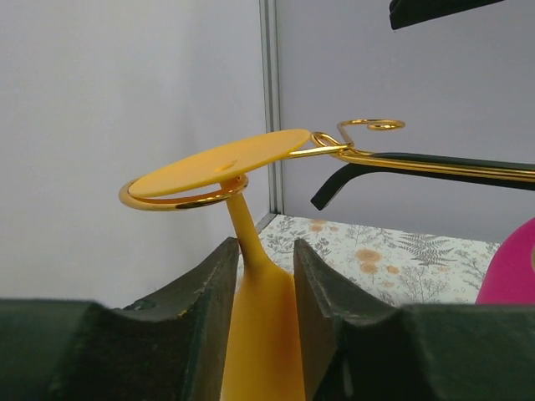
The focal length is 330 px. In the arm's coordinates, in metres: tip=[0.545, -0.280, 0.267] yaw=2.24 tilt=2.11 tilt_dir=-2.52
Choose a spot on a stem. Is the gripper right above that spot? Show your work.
Stem: at (247, 226)
Where the gripper would land: (261, 245)
Gap right in the image ≈ -0.005 m
Gap up in the image ≈ -0.006 m, ignoring height (the point only appears above the landing spot because of the viewpoint)
Image right, in the arm's axes = (cos(yaw), sin(yaw)) = (cos(2.24), sin(2.24)) = (-0.620, 0.784)
Image up, in the arm's axes = (-sin(yaw), cos(yaw)) = (-0.784, -0.620)
Move = gap right × image right + gap up × image up = -0.005 × (-0.620, 0.784) + (-0.006) × (-0.784, -0.620) = (0.008, 0.000) m
Goal = tip + move = (0.545, -0.280) + (0.008, 0.000) = (0.553, -0.280) m
Length of the move = √(0.008² + 0.000²) = 0.008 m
Lined up (within 0.02 m)? 0.008 < 0.02, so yes
